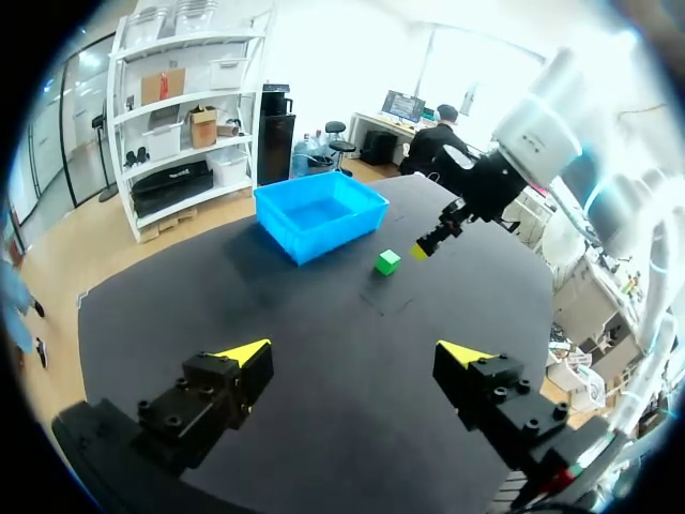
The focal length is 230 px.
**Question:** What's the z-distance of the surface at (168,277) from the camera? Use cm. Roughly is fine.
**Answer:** 29 cm

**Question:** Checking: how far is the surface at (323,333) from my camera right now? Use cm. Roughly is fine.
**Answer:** 29 cm

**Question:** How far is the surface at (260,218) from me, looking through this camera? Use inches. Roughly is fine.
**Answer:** 16 in

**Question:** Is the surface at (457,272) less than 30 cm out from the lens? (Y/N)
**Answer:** N

